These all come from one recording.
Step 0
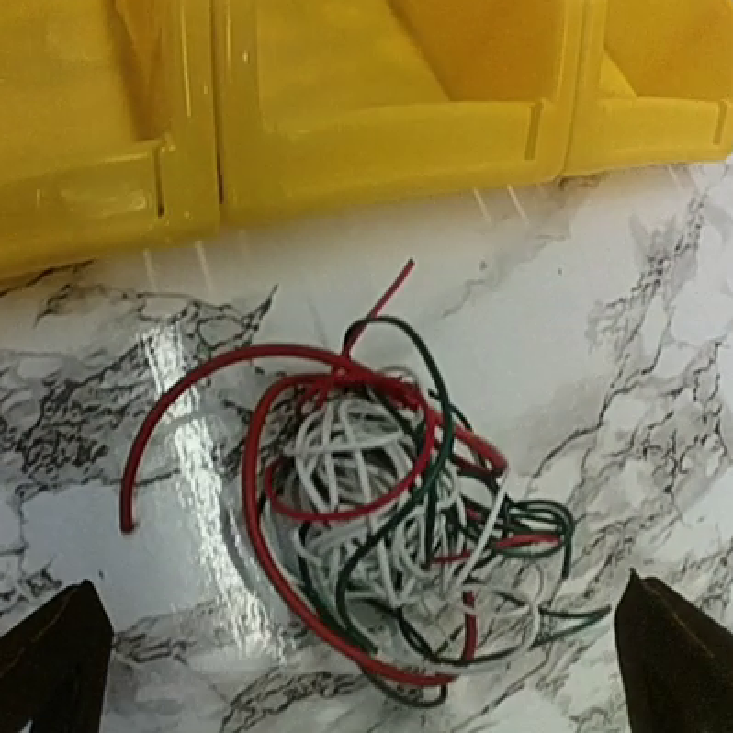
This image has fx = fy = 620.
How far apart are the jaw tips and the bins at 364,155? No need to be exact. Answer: 124 millimetres
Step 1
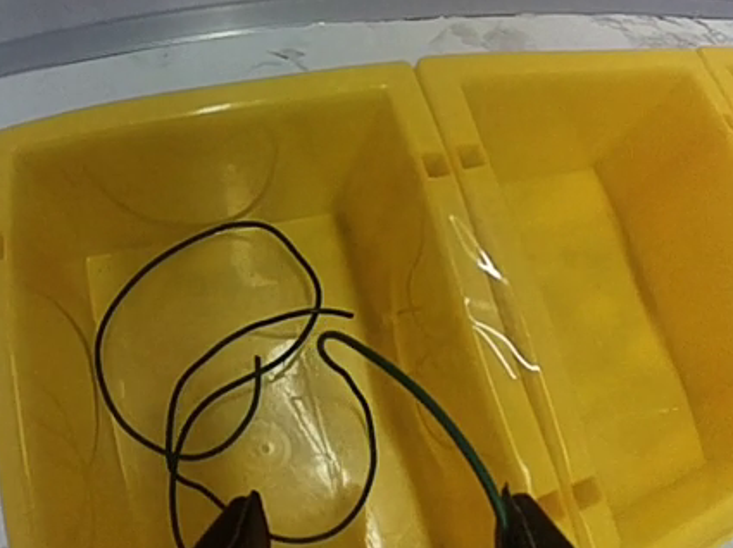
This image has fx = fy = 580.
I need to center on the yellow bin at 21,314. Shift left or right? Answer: left
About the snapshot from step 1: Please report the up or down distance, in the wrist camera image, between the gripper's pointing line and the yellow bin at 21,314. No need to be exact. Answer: 21 millimetres up
